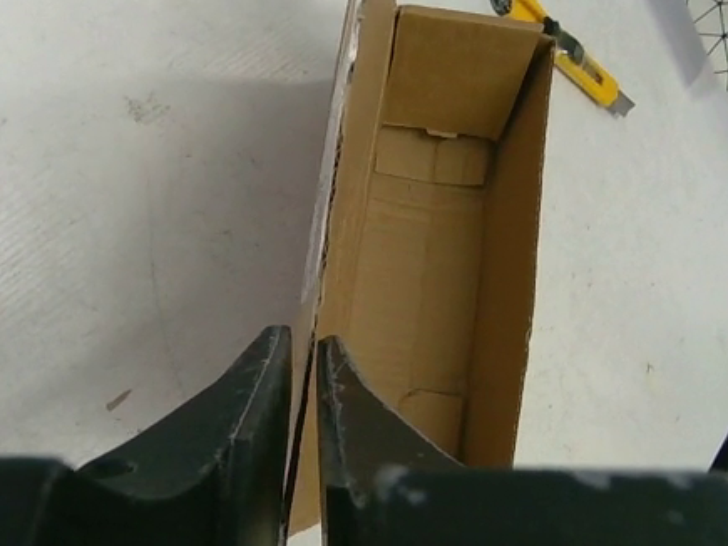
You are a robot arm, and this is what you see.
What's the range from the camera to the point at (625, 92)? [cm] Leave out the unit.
50.0

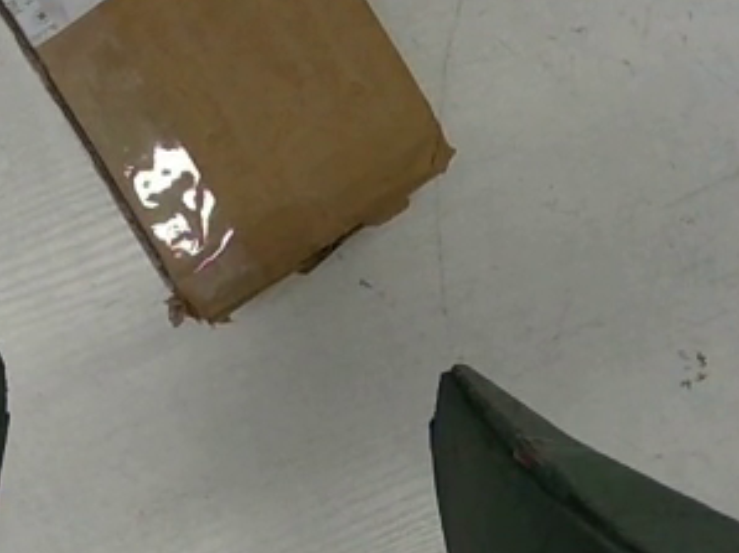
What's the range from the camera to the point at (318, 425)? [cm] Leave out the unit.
28.9

